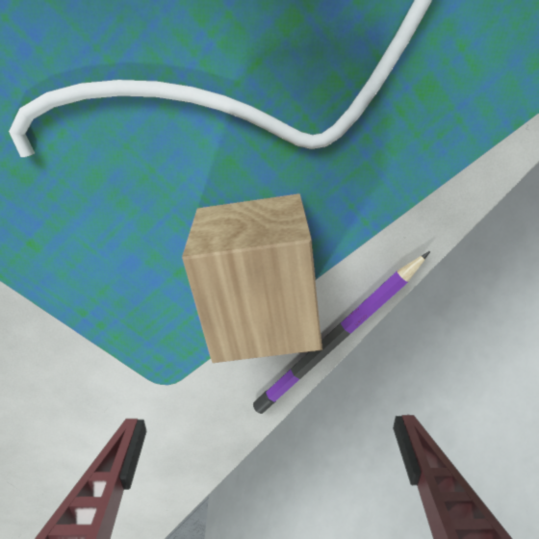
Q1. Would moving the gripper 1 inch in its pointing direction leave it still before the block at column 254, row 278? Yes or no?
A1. Yes

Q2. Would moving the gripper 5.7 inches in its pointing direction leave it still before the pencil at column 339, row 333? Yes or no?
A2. No

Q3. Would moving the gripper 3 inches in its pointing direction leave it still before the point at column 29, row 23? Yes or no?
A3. Yes

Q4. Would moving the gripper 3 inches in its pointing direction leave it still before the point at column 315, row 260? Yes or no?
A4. Yes

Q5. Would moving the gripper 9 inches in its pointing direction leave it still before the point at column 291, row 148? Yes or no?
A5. No

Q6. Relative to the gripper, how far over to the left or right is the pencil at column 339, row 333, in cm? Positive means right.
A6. +3.9

